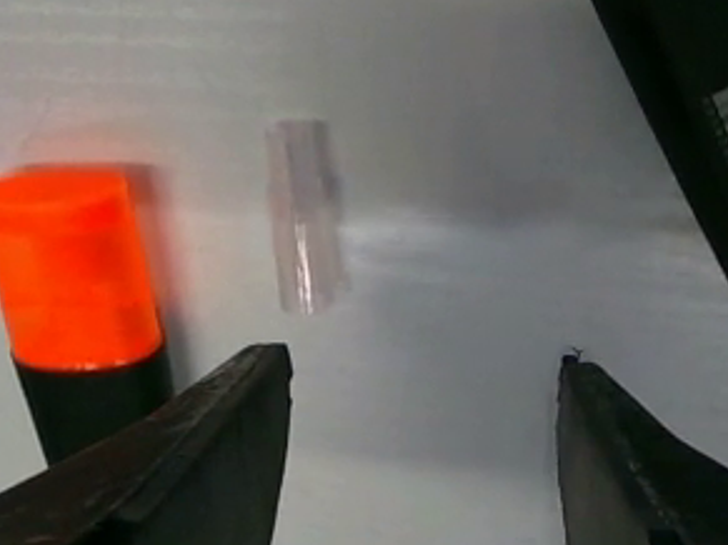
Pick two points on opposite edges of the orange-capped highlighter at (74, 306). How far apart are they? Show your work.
True size ≈ 2.6 cm
Edge pixels: (7, 324), (152, 286)
Size in the image = √((152 - 7)² + (324 - 286)²) = 150 px
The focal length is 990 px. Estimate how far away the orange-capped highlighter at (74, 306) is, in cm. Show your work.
Distance from the camera = focal length · true size / size in the image = 990 · 2.6 / 150 = 17.2 cm
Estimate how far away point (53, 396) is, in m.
0.176
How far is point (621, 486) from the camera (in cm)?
9.2
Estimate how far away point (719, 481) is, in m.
0.094
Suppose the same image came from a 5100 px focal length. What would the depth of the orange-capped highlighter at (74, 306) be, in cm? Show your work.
Distance from the camera = focal length · true size / size in the image = 5100 · 2.6 / 150 = 88.4 cm
